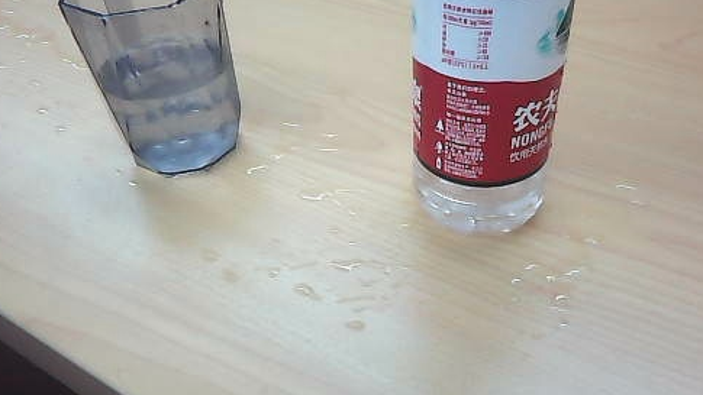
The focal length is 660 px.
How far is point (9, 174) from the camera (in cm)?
39.0
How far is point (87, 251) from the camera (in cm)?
33.4
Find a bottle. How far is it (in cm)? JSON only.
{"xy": [493, 57], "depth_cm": 24.5}
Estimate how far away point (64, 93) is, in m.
0.458
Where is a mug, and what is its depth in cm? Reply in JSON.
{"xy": [160, 71], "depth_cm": 33.2}
